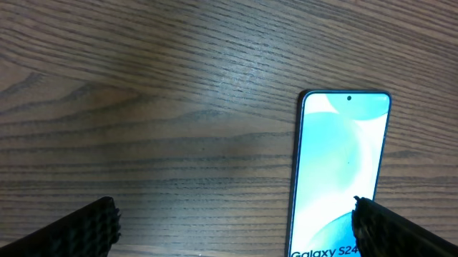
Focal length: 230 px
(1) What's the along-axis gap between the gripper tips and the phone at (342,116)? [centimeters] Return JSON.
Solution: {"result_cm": 9.1}
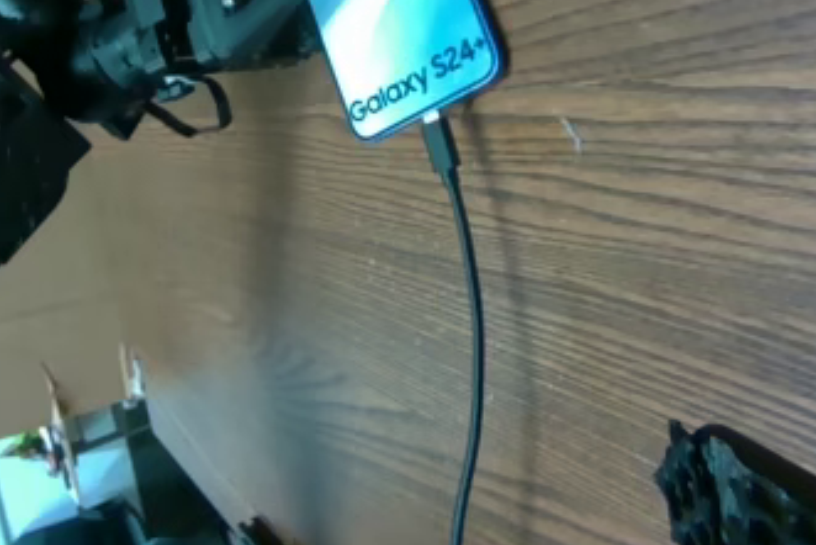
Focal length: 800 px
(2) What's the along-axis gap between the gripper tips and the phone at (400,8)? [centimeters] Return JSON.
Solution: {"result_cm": 24.9}
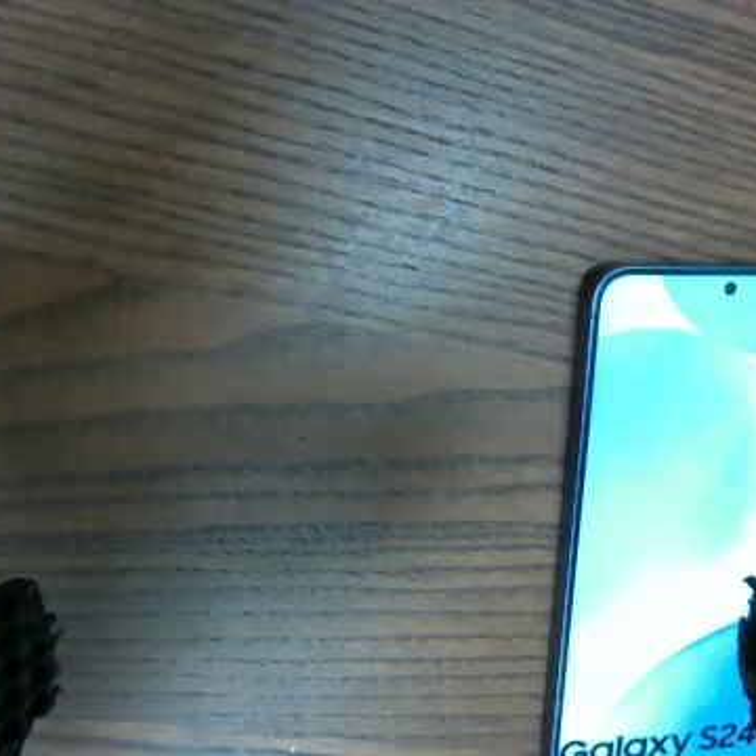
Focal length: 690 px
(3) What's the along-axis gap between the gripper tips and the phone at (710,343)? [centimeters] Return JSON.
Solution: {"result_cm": 9.1}
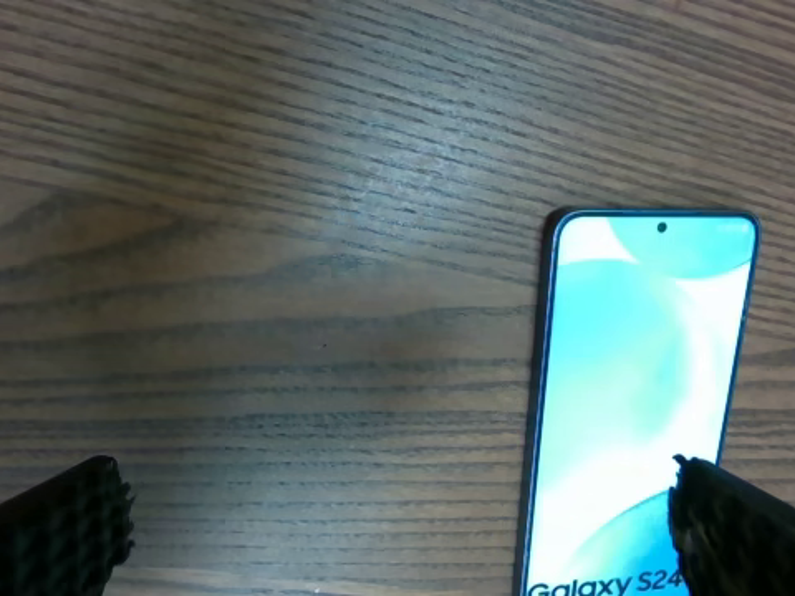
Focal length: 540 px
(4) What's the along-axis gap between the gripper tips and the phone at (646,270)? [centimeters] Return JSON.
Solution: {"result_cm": 9.1}
